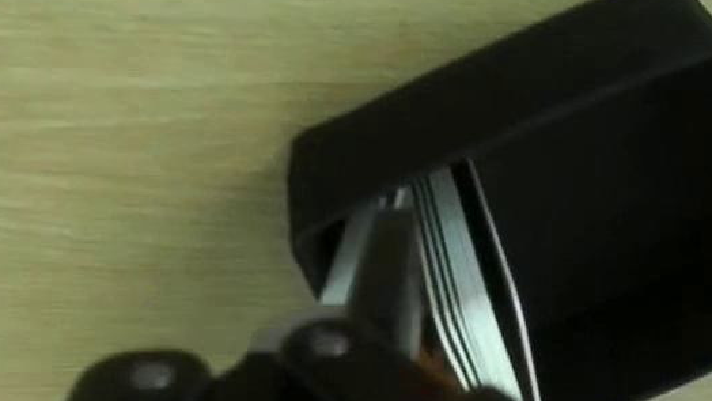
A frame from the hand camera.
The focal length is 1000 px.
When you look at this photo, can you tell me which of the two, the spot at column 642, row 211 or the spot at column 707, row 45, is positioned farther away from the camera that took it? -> The spot at column 642, row 211.
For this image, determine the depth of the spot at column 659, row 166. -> 15.8 inches.
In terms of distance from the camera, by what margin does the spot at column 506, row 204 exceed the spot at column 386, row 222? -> 10.1 inches.
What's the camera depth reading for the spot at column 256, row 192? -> 15.9 inches.
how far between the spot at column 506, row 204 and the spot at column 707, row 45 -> 4.8 inches.
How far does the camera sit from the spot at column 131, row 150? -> 15.4 inches.
